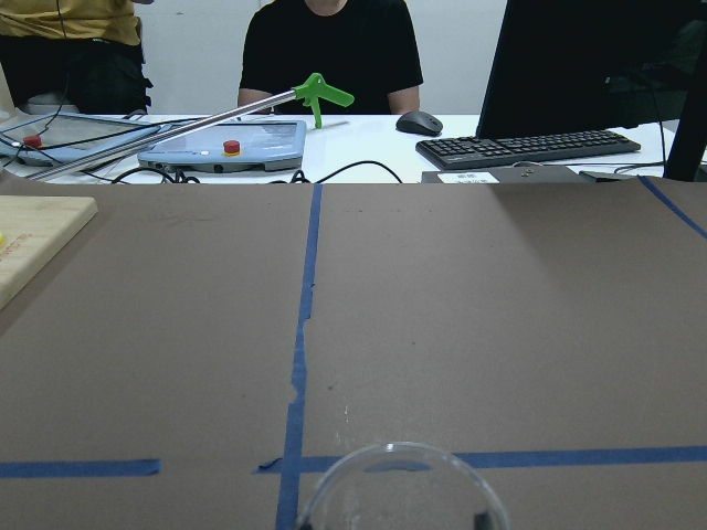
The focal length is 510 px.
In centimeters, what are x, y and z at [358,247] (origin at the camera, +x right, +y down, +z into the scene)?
(0.4, -1.5, 48.9)

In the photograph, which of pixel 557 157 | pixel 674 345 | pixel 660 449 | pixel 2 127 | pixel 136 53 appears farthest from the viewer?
pixel 136 53

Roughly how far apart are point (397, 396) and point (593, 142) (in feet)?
2.970

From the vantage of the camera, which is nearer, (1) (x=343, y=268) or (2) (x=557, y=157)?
(1) (x=343, y=268)

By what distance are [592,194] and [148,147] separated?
747 mm

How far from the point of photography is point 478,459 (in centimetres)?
28.5

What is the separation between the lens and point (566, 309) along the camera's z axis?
1.337 ft

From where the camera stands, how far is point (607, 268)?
46.1 cm

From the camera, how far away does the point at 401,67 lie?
4.493 feet

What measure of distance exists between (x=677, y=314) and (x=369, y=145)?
0.756 metres

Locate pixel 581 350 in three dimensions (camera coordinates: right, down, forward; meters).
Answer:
(0.162, 0.063, 0.366)

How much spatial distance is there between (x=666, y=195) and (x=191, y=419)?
57.4 cm

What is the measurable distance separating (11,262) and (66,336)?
10.5 cm

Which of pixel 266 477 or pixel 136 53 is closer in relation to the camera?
pixel 266 477

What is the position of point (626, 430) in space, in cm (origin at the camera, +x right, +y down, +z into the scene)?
(16.2, 10.0, 30.4)

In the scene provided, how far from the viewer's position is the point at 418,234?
20.18 inches

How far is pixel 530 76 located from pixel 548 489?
51.5 cm

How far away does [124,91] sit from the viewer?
1.337 meters

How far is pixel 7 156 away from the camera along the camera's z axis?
38.15 inches

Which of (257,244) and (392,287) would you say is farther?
(257,244)

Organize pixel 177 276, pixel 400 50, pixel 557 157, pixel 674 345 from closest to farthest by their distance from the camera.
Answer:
1. pixel 674 345
2. pixel 177 276
3. pixel 557 157
4. pixel 400 50

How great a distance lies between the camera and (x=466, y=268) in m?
0.458

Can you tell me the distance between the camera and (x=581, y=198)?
594mm
